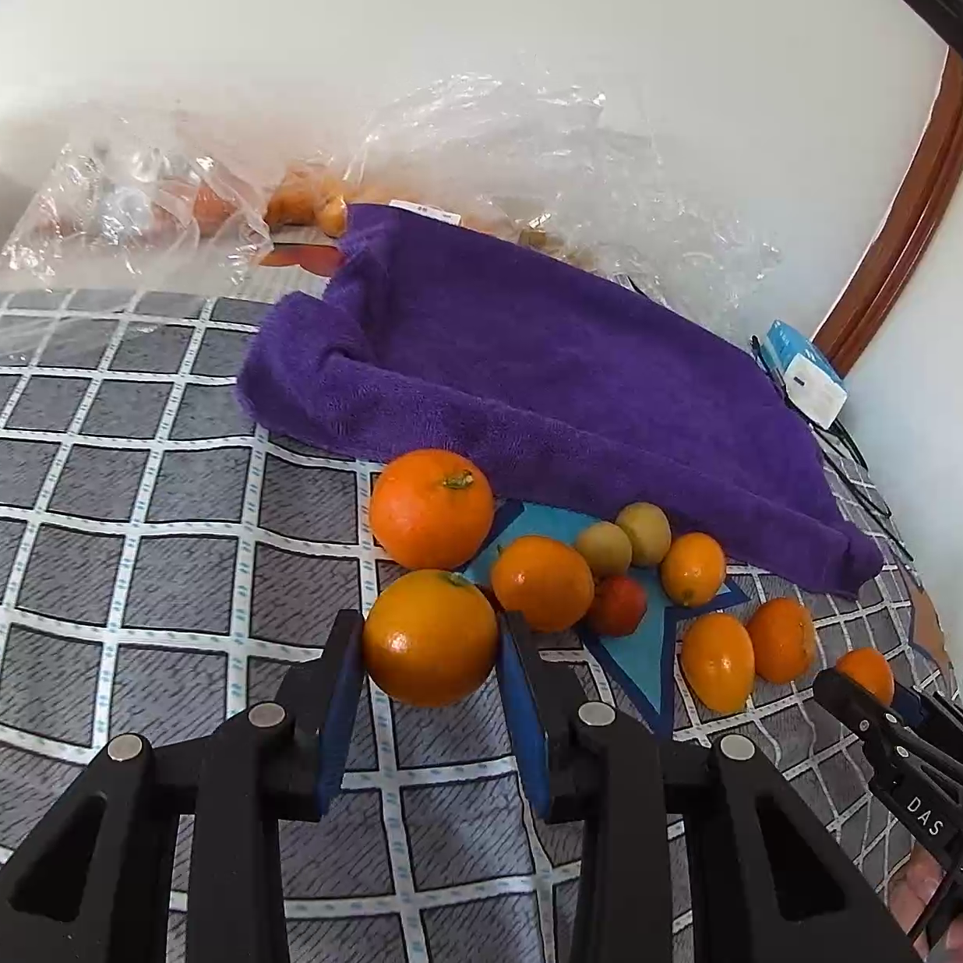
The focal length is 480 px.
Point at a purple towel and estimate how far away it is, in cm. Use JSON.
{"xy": [582, 395], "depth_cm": 26.2}
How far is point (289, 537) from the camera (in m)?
0.16
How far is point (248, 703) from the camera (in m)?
0.12
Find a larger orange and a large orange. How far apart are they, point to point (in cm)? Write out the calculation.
Larger orange: at (538, 578), depth ≈ 15.3 cm
Large orange: at (430, 511), depth ≈ 14.8 cm
Difference in the image plane ≈ 4.2 cm
Depth difference = 15.3 - 14.8 = 0.5 cm
Straight-line distance = √(difference in the image plane² + depth difference²) = √(4.2² + 0.5²) = 4.2 cm
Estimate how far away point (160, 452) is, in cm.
16.4
